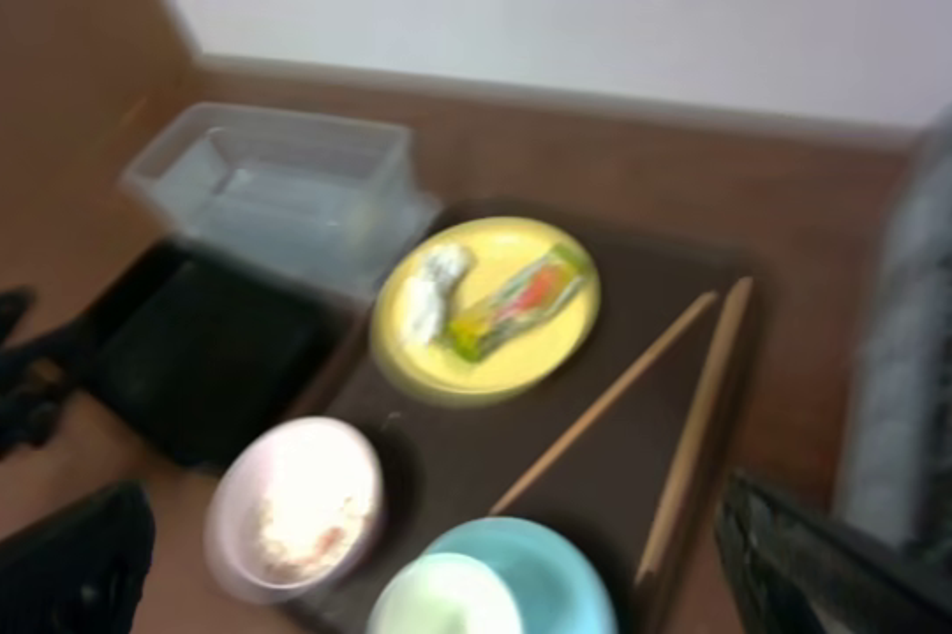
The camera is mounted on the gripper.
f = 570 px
Tell me whether the blue bowl @ [543, 569] is left or right of the end effector. Right
Tell me whether the white bowl @ [309, 464] is left or right of the end effector. Left
To line the tool tip up with the blue bowl @ [543, 569], do you move up or down in the image? Down
What forward distance along the gripper's axis separates the fingertips from the blue bowl @ [543, 569] (centimetres)? 16.9 centimeters
How far must the end effector move forward until its tips are level with the white bowl @ [309, 464] (centimetres)? 27.6 centimeters
